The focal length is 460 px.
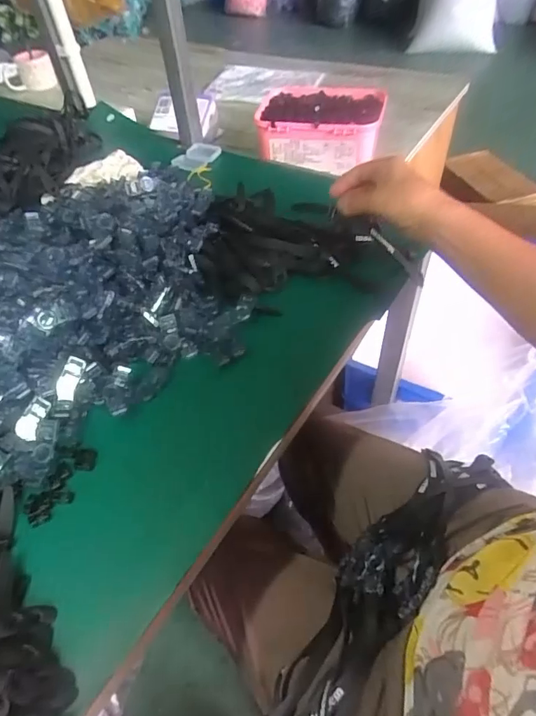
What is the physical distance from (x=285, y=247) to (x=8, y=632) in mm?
446

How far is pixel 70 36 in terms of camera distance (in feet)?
2.964

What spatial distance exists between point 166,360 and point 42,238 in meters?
0.208

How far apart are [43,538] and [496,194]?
178.0 cm

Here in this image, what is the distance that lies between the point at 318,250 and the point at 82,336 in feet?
0.912

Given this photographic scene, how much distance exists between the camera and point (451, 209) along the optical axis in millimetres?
441

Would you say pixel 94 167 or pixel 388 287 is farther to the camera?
pixel 94 167

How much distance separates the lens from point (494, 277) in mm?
445

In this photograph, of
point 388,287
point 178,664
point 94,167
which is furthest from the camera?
point 178,664

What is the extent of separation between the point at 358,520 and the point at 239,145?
2.653 feet

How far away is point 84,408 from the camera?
1.490 ft

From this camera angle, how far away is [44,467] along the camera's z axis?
414 mm

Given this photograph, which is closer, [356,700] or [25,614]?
[25,614]

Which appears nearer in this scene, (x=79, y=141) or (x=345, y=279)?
(x=345, y=279)

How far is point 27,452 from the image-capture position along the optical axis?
1.380 feet

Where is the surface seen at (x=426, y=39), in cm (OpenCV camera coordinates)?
(78.1, -156.9, 233.4)

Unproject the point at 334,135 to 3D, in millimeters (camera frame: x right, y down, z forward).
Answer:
(104, -351, 743)

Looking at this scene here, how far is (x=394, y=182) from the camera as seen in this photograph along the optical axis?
18.12 inches

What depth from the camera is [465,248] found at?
0.449m

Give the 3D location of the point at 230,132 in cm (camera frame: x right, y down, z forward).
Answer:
(-8.0, -47.6, 98.4)

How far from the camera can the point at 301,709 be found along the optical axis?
392mm

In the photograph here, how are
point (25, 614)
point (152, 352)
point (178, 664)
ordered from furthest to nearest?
point (178, 664), point (152, 352), point (25, 614)

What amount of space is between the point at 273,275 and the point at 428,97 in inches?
26.67
